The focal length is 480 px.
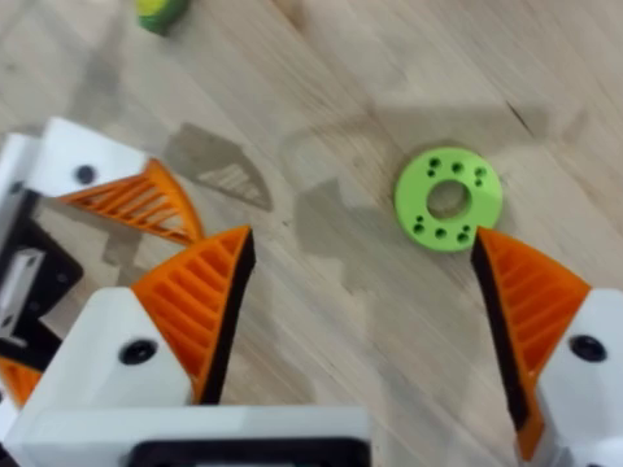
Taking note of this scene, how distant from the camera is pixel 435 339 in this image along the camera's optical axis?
17.19 inches

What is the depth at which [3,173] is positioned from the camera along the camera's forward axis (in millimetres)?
251

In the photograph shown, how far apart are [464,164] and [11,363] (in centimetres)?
33.7

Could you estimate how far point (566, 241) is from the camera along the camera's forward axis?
0.403 metres

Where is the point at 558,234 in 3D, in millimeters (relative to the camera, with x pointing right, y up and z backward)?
(218, -1, -402)

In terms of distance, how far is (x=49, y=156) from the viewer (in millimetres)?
264

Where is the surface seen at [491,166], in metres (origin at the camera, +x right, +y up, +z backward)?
(0.155, 0.058, -0.397)

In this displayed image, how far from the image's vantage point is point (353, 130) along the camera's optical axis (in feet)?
1.329

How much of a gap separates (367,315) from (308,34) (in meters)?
0.253

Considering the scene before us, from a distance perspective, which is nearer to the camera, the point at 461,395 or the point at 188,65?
the point at 188,65

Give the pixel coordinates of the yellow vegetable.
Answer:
(164, 13)

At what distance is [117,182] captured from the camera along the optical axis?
0.267 meters

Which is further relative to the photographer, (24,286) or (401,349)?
(401,349)

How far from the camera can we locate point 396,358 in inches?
17.53

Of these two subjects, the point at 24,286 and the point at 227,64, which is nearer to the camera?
the point at 24,286

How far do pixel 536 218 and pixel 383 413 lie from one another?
234 mm

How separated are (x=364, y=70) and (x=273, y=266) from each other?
0.190 metres

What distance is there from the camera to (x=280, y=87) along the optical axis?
405mm
